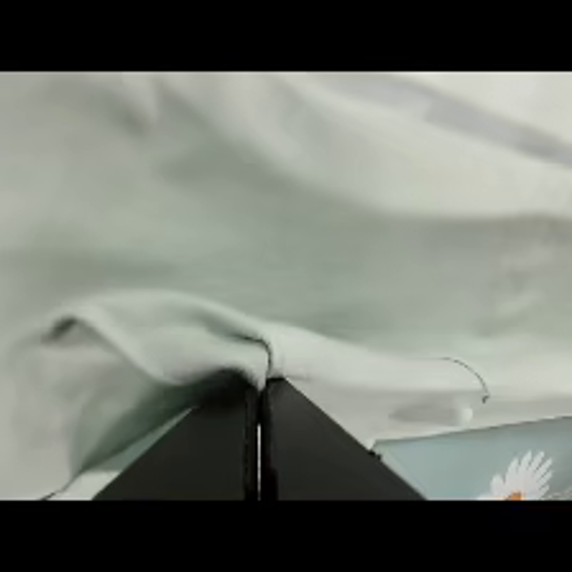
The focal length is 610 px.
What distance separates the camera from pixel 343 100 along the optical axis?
0.912 ft

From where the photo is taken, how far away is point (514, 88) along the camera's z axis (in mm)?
323

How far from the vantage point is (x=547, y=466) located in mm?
523

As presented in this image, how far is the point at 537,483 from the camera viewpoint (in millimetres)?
528

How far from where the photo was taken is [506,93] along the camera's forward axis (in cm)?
32.2

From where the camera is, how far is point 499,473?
488 millimetres

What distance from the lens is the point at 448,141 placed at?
31.7 cm

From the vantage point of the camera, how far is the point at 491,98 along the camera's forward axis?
1.044ft

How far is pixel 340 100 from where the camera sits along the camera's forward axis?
10.92 inches
